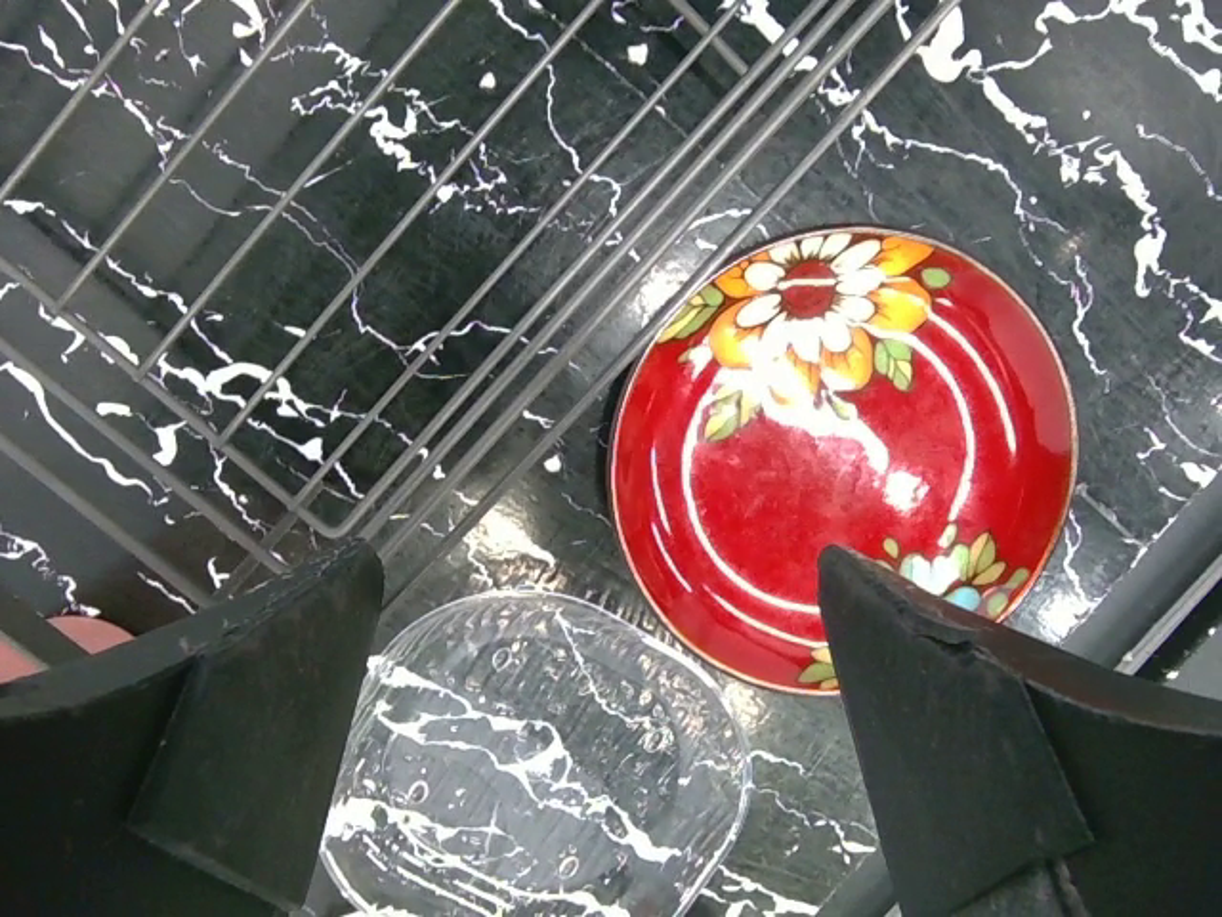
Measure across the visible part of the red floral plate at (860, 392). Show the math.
True span ≈ 15.5 cm
Edge pixels: (624, 546), (1056, 357)
Apparent span = √((1056 − 624)² + (546 − 357)²) = 472 px
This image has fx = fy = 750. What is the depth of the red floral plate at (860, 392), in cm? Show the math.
Distance from the camera = focal length × true span ÷ apparent span = 750 × 15.5 ÷ 472 = 24.6 cm
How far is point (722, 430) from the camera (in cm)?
25.5
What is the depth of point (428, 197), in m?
0.241
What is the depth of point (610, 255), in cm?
24.8
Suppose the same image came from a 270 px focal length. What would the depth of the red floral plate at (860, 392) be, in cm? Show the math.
Distance from the camera = focal length × true span ÷ apparent span = 270 × 15.5 ÷ 472 = 8.9 cm
